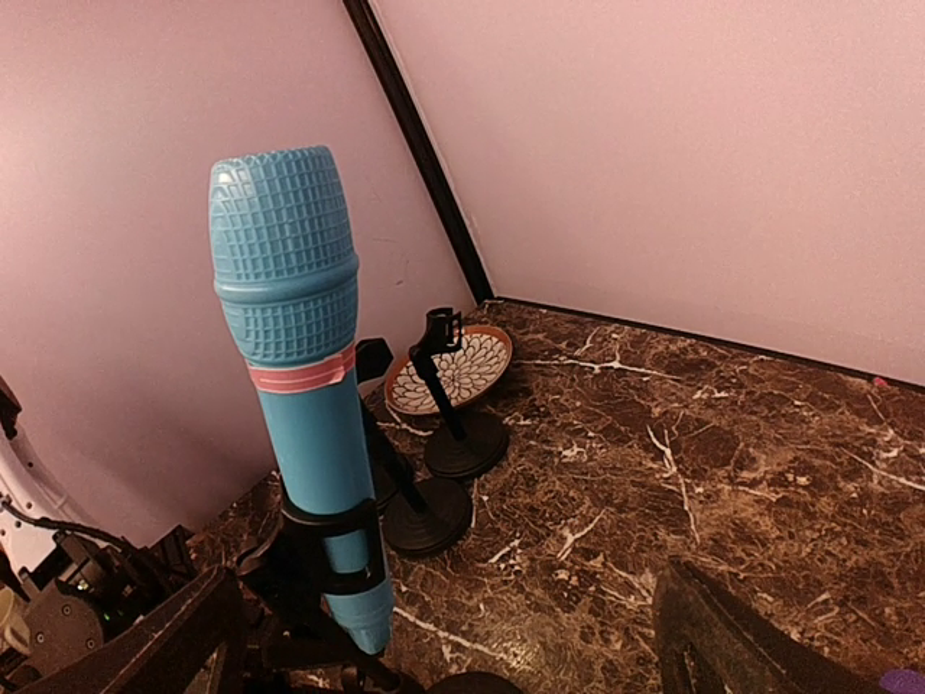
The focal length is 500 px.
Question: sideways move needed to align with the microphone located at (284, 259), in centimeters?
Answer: 4.4 centimeters left

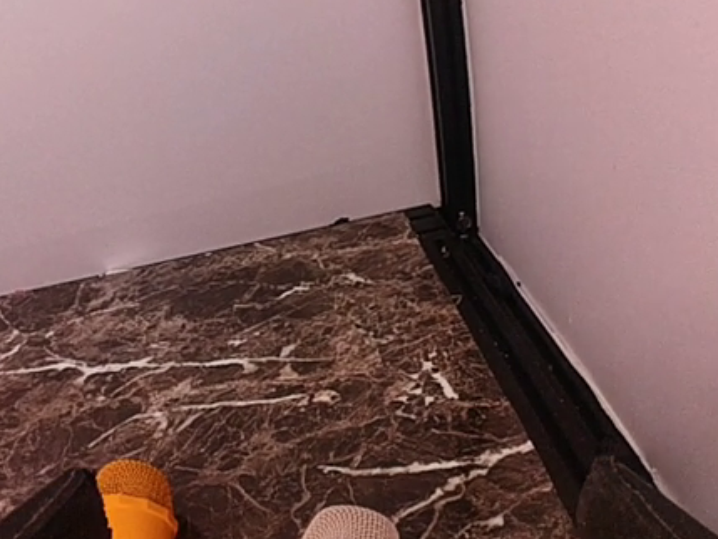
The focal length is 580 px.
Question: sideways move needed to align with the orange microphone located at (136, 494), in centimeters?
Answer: 9.9 centimeters left

